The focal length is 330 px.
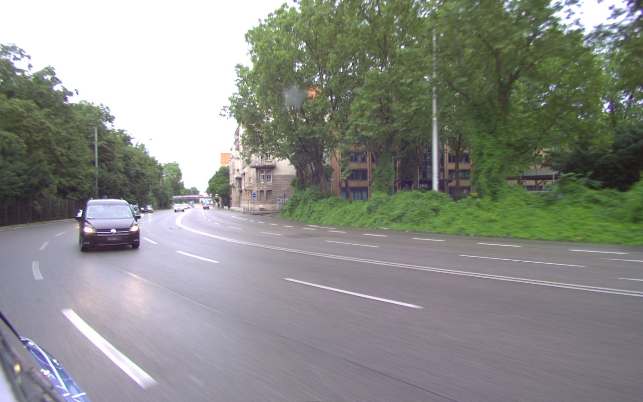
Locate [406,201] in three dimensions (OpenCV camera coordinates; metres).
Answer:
(5.94, 0.11, 22.02)

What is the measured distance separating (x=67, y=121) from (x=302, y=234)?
3473 cm

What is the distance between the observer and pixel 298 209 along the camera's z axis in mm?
34619

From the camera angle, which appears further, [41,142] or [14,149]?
[41,142]

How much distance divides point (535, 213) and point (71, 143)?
146ft

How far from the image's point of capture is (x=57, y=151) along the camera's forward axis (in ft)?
109

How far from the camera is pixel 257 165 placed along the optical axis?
57.2 m

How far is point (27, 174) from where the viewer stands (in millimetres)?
25375

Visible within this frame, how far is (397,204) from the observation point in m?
23.1

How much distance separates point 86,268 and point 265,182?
49720 mm

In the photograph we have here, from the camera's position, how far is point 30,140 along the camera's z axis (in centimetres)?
2944

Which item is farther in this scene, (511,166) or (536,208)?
(511,166)

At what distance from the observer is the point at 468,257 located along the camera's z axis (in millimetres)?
9665

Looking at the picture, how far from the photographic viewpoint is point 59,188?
34118 mm

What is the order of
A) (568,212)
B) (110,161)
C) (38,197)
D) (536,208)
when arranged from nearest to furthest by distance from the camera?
(568,212) → (536,208) → (38,197) → (110,161)

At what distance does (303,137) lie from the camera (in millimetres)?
29448

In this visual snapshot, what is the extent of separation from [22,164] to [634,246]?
118ft

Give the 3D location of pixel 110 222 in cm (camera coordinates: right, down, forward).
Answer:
(-755, 80, 1224)

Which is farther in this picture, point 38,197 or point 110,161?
point 110,161

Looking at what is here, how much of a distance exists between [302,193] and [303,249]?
28.5 metres

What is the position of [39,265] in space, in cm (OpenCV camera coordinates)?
(-735, 168, 887)

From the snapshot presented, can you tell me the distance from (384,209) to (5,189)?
24101mm

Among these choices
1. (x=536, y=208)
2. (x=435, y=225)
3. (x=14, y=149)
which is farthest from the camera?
(x=14, y=149)
